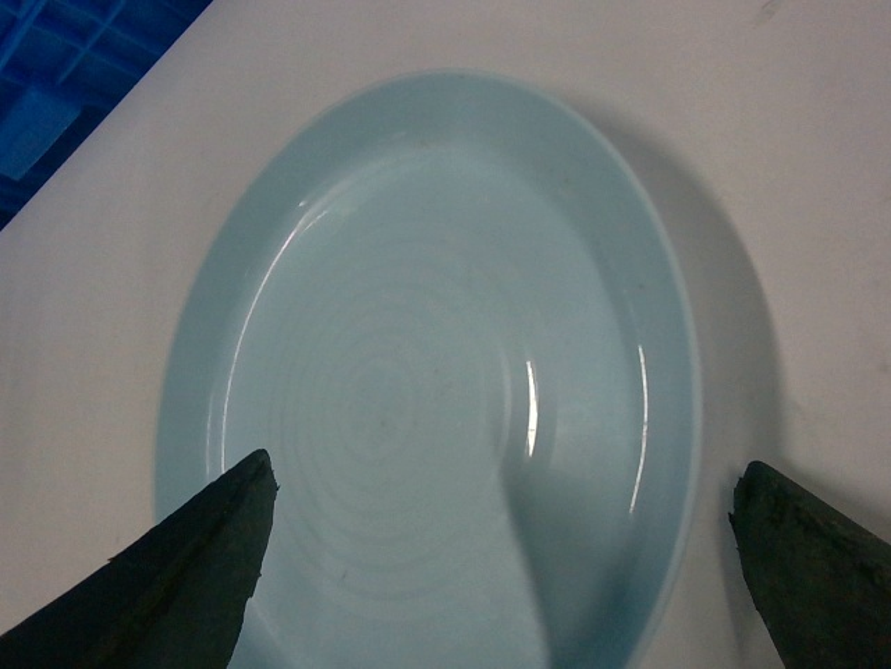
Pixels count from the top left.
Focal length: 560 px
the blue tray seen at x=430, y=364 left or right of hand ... left
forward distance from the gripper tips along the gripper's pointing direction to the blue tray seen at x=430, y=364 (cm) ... 5.3
